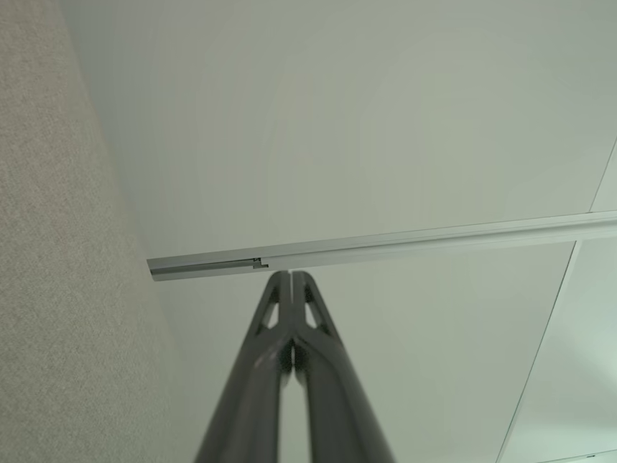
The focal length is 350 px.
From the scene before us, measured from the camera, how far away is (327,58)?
0.621m

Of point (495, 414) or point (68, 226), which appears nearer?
point (68, 226)

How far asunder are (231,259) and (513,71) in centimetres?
66.1

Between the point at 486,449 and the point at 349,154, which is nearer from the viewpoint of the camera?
the point at 349,154

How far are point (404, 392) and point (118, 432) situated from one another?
951mm

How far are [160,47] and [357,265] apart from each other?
581 millimetres

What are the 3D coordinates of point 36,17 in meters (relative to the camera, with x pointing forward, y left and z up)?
(0.277, 0.216, 0.171)

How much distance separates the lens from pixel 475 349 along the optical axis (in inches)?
39.53

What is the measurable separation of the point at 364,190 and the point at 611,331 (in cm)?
92.2

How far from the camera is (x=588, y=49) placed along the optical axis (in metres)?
0.649

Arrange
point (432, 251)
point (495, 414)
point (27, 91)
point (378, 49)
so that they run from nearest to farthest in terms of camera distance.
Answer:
point (27, 91), point (378, 49), point (432, 251), point (495, 414)

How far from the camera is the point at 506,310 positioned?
3.102ft

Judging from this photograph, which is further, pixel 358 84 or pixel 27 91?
pixel 358 84

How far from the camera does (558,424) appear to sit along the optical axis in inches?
49.01

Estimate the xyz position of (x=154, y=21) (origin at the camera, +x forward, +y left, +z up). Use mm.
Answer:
(565, 243, 332)

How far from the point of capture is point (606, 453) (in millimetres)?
1365

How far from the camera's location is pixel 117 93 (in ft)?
1.974

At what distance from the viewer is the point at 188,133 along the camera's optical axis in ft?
2.130

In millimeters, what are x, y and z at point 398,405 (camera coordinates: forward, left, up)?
(1084, -285, -548)

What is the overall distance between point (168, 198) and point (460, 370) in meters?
0.948

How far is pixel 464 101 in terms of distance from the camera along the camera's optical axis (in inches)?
26.63

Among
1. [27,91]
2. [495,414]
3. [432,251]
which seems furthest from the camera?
[495,414]

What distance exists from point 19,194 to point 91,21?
1.562 ft
